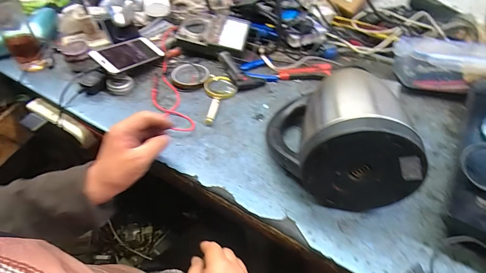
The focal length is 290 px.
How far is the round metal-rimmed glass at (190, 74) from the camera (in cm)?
66.3
